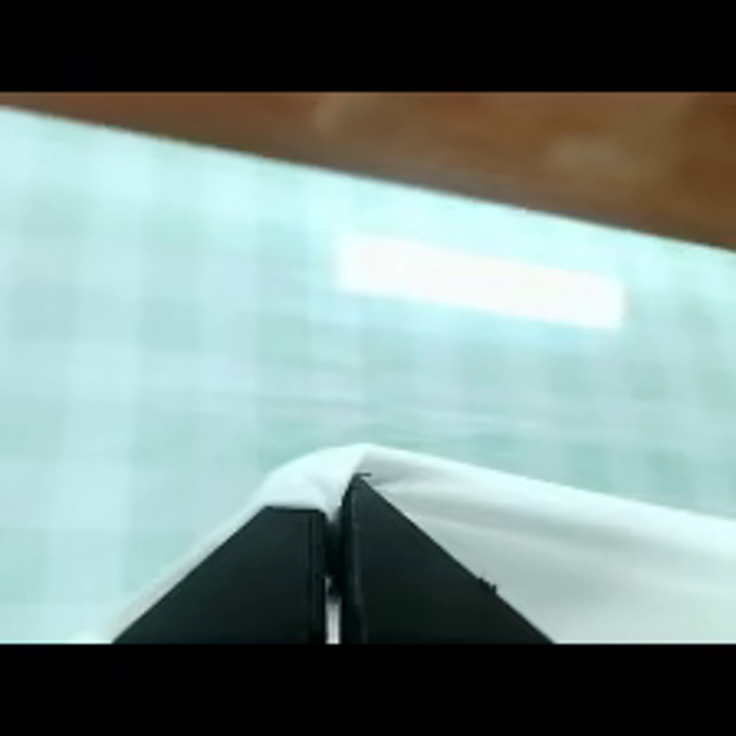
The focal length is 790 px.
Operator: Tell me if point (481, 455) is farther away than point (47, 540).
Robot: Yes
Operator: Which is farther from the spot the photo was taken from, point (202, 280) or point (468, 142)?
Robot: Point (468, 142)
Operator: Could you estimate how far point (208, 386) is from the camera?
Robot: 48.9 centimetres
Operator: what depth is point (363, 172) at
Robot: 61.5 centimetres
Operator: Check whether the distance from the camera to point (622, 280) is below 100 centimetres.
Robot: Yes
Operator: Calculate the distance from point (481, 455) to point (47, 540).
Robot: 28.2 centimetres
